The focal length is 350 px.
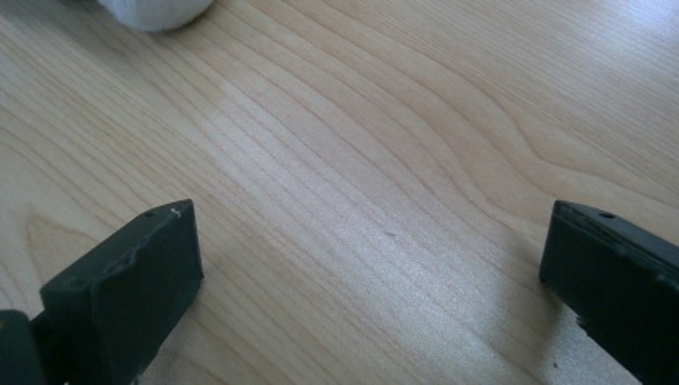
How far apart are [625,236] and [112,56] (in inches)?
6.73

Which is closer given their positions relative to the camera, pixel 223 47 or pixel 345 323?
pixel 345 323

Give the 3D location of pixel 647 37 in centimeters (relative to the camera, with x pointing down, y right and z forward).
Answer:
(-6.1, 12.3, 13.8)

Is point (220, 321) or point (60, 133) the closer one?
point (220, 321)

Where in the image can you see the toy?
[156, 13]

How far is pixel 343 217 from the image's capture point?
10.5 centimetres

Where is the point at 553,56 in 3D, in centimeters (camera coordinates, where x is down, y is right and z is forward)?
(-5.2, 8.3, 13.4)

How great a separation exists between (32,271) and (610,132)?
0.614 ft

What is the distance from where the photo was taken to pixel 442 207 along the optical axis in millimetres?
107

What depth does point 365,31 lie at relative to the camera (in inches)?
5.53

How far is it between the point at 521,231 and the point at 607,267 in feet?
0.121

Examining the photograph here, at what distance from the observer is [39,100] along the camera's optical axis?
0.126m

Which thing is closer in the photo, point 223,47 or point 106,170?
point 106,170

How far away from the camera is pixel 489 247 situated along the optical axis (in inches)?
3.98

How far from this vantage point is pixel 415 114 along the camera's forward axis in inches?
4.80

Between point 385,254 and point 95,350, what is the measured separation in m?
0.070

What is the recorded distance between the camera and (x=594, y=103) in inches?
4.87

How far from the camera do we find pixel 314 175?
0.112 metres
